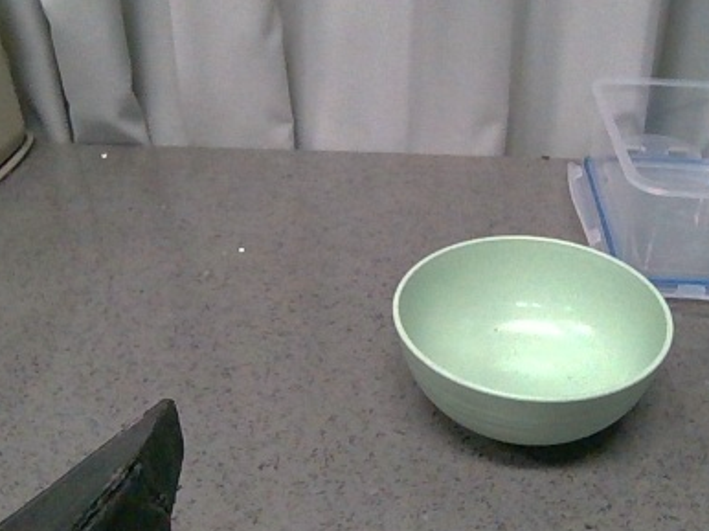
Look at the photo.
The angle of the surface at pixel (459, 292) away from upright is 22°.
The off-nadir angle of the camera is 59°.
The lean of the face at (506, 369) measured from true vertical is 84°.
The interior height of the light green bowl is 2.1 in.
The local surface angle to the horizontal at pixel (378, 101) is 87°.
